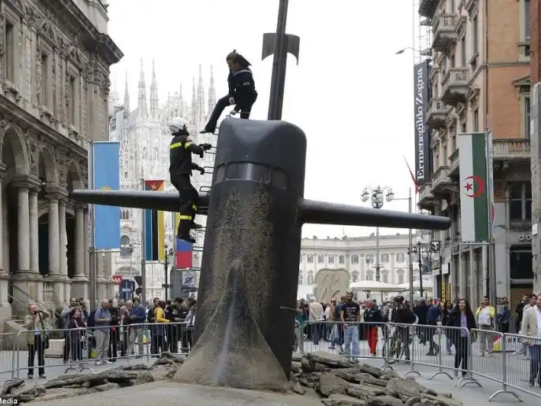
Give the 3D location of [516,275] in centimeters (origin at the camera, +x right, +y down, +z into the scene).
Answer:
(1007, 295, 3931)

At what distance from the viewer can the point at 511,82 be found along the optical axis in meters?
39.3

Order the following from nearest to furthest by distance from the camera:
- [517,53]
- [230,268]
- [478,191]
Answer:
1. [230,268]
2. [478,191]
3. [517,53]

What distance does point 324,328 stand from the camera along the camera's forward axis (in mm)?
24691

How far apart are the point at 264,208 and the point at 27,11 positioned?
1248 inches

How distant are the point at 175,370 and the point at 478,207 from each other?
2006 cm

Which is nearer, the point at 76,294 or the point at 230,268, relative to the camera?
the point at 230,268

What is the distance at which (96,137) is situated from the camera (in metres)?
51.3

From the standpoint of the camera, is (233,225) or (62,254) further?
(62,254)

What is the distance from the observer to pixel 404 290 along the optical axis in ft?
180

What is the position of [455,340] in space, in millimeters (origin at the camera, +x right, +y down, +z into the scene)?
(3781, 2820, 19689)

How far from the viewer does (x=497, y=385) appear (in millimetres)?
18524

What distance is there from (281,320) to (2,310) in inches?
1016

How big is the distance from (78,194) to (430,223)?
4.01 m

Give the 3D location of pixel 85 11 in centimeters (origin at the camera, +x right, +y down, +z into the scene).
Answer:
(-948, -981, 4892)

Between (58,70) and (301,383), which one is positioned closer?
(301,383)

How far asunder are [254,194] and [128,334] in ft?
48.2

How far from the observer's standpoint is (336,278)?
48701mm

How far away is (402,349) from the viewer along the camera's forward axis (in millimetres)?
22477

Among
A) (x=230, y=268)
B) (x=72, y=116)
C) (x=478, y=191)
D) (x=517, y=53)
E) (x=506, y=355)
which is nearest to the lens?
(x=230, y=268)

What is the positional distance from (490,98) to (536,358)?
1028 inches

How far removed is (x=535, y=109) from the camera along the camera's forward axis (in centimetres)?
2946

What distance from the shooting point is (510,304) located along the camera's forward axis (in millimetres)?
39249
